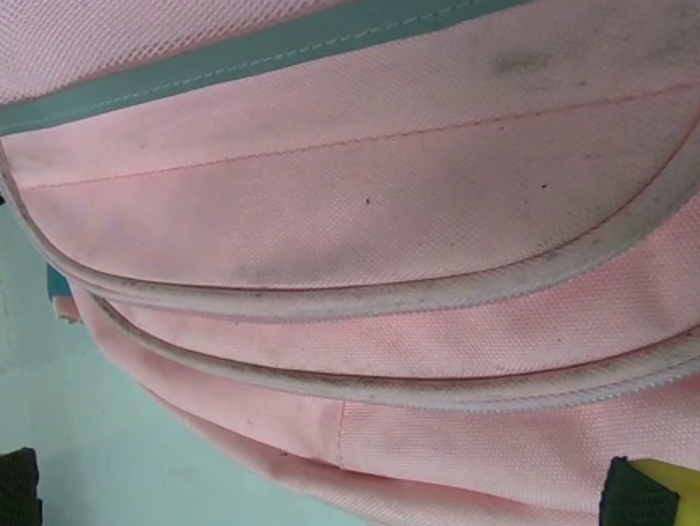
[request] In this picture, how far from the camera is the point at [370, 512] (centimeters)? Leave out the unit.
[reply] 18.1
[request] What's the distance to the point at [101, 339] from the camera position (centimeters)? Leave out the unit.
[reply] 23.0
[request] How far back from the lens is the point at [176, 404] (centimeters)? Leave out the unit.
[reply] 22.4
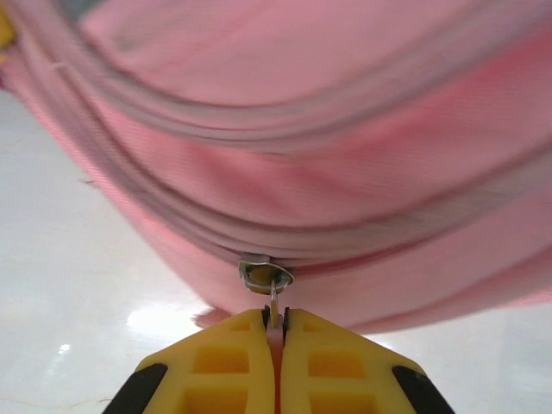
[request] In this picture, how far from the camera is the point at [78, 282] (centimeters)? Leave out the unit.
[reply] 22.2
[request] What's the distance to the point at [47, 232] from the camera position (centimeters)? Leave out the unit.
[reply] 22.2
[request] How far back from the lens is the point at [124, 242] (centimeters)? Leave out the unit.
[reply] 21.7
